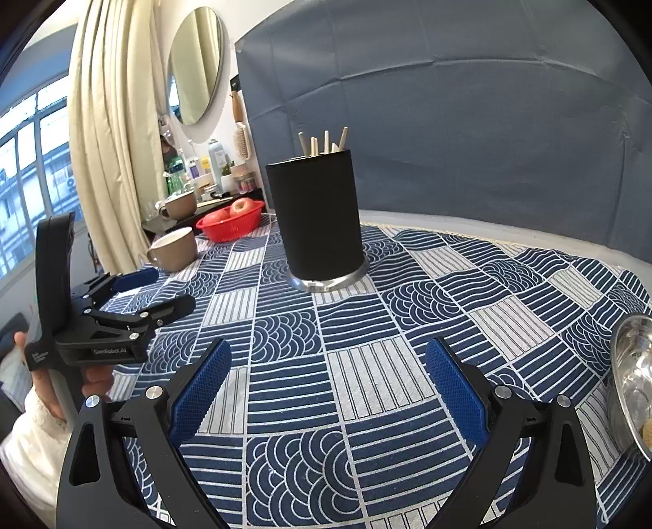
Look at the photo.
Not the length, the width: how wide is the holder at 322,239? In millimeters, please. The width of the holder at 322,239 is 98 mm.
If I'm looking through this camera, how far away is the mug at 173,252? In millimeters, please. The camera sees the mug at 173,252 at a depth of 431 mm.
